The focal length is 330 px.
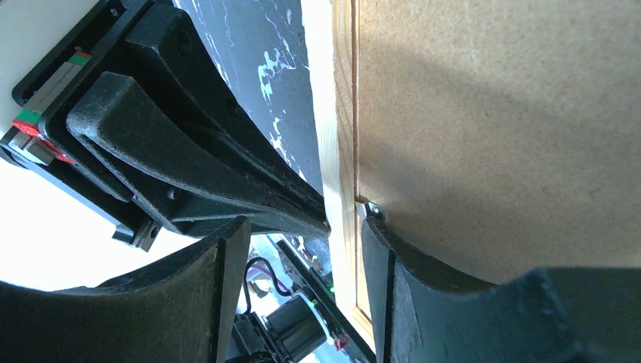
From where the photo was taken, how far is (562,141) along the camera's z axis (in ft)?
0.216

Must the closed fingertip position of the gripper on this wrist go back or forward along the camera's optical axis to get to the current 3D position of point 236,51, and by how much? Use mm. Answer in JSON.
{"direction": "forward", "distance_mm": 68}

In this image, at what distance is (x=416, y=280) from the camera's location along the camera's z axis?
7.2 cm

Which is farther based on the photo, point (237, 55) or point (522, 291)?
point (237, 55)

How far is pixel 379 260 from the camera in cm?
10.8

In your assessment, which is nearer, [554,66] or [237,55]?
[554,66]

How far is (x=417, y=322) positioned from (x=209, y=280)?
0.188ft

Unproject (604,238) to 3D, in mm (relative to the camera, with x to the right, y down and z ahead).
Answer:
(60, 11, 68)

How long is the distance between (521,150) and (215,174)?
105 mm

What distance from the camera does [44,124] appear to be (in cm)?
8.7

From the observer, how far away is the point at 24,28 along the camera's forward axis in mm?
90

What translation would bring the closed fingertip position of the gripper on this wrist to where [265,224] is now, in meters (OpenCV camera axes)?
(-0.021, 0.003, 0.020)

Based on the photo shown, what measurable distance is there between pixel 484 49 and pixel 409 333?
0.065 m

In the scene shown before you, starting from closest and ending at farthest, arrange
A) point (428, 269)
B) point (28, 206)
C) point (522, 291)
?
1. point (522, 291)
2. point (428, 269)
3. point (28, 206)

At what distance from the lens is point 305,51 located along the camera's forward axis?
0.147m

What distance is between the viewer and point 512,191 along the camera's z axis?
8.1cm

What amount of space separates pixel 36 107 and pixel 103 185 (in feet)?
0.114

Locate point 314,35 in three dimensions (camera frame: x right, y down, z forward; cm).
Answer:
(-0.2, -4.5, 9.9)

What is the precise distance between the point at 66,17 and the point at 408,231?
0.135 meters

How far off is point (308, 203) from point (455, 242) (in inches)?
2.93

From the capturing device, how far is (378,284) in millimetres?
110

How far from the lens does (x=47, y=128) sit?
0.289 ft

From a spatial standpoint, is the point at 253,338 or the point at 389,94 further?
the point at 253,338

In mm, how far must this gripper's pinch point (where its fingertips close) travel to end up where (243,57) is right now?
126

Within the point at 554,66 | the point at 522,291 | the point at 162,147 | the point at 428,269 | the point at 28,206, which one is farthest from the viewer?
the point at 28,206

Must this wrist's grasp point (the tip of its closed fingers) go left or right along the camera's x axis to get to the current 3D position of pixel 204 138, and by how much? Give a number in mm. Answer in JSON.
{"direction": "left", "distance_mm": 41}

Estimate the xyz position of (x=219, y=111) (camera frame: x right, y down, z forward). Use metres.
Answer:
(-0.041, -0.030, 0.132)
